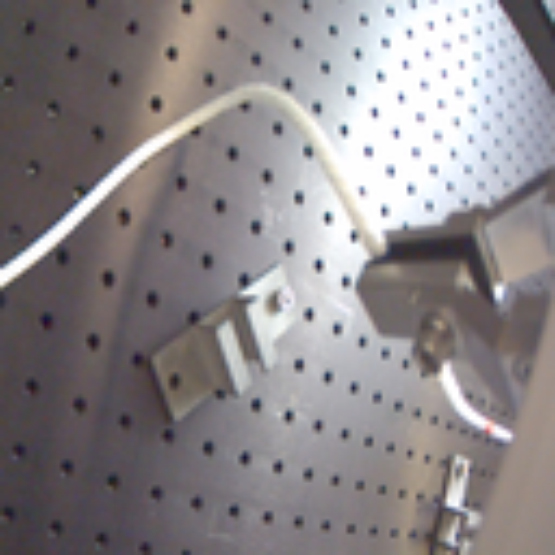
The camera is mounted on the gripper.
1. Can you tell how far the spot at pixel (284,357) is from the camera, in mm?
273 mm
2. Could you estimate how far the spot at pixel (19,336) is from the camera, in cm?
18.8 cm
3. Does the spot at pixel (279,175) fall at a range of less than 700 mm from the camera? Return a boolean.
true
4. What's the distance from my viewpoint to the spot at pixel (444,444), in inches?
14.5 in
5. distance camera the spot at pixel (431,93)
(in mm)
364 mm
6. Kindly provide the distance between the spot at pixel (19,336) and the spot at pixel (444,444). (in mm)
329 mm
